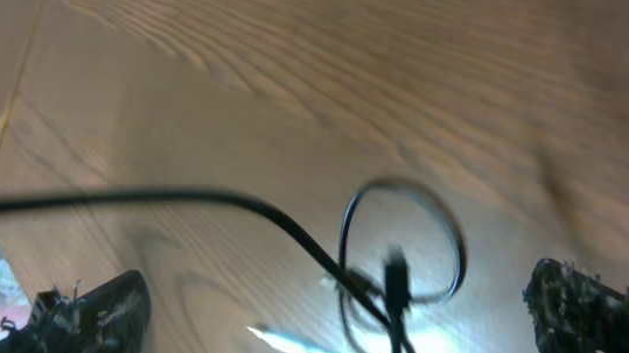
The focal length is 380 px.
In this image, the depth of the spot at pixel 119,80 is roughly 51.6 centimeters.
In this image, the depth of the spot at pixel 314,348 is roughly 30.9 centimeters.
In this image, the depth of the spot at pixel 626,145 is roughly 20.5 centimeters.
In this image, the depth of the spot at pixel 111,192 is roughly 50.2 centimeters.
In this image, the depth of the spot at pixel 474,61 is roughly 25.5 centimeters.
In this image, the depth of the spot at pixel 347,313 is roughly 29.5 centimeters.
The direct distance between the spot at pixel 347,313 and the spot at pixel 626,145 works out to 21.5 centimeters.
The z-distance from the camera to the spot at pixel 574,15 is 22.3 centimeters.
